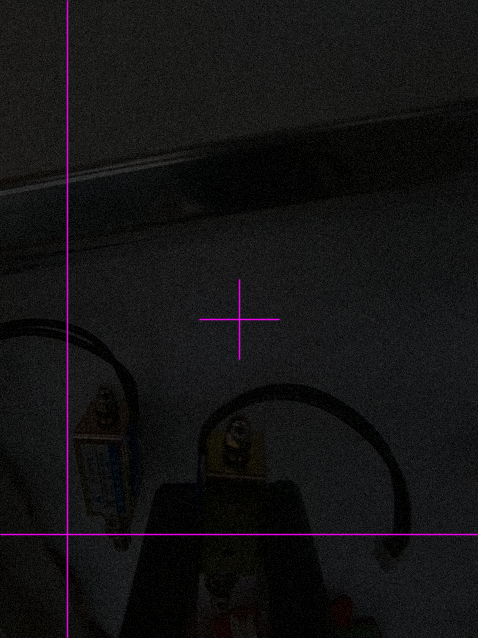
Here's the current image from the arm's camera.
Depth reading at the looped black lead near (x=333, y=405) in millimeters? 114
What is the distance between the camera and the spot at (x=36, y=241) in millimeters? 72
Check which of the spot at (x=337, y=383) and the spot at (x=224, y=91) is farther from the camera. spot at (x=337, y=383)
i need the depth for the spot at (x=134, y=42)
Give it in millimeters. 86
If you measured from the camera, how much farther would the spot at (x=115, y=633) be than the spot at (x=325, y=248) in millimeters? 54
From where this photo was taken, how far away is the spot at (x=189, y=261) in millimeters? 100
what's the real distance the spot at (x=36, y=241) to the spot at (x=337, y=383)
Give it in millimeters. 85
